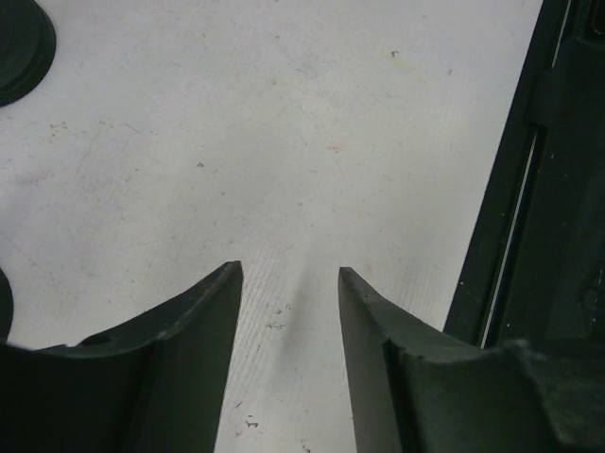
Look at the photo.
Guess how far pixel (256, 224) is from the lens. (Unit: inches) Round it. 11
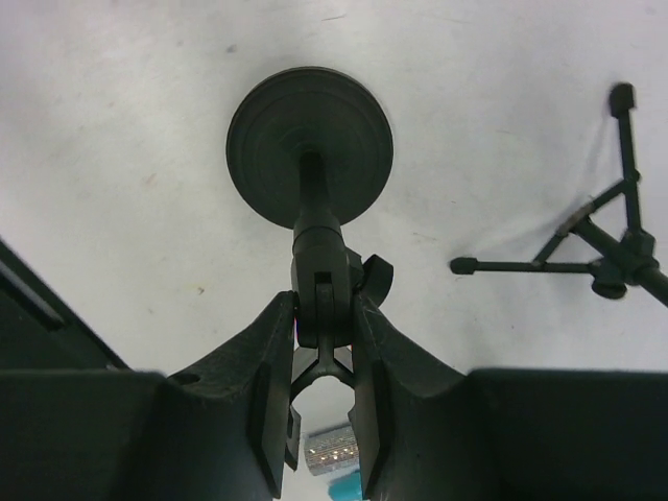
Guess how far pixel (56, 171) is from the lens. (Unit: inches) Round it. 11
